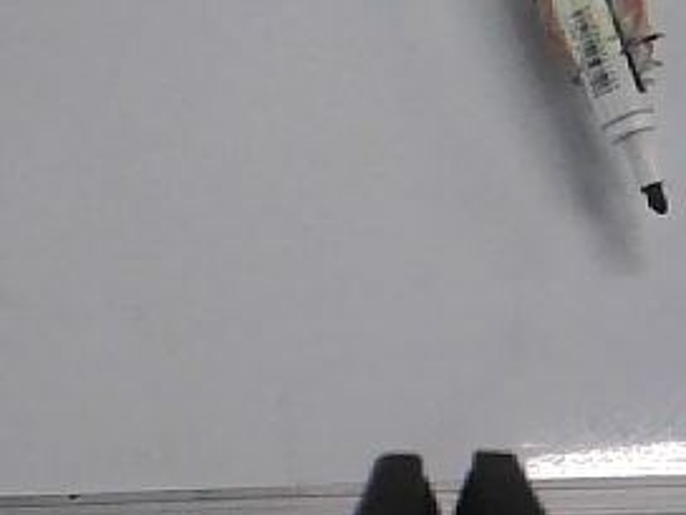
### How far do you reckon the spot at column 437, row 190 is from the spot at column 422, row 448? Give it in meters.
0.068 m

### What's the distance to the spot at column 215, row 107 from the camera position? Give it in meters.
0.342 m

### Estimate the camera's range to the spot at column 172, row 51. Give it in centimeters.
34.7 cm

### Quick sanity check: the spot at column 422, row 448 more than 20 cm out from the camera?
yes

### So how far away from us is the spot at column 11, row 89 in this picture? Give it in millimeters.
346 mm

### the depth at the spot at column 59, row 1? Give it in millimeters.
352 mm

